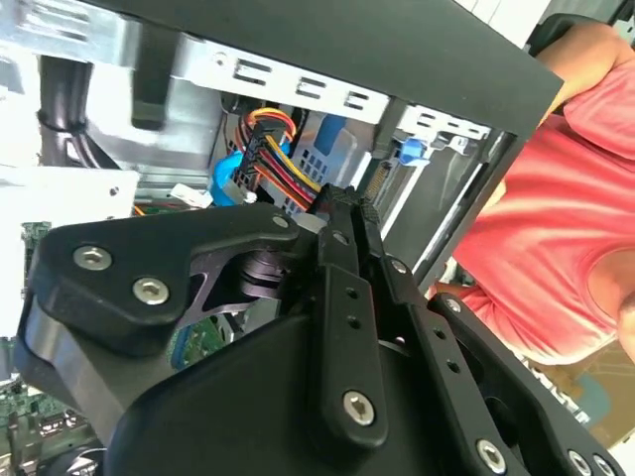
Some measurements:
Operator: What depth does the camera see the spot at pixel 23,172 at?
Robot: around 0.098 m
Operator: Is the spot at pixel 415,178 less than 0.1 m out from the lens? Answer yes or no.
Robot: no
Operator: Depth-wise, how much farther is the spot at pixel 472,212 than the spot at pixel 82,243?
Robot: around 0.183 m
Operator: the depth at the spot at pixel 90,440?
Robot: around 0.370 m
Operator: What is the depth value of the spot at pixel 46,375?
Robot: around 0.072 m
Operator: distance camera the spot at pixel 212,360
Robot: around 0.068 m
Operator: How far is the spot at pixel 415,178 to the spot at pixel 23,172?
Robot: around 0.183 m
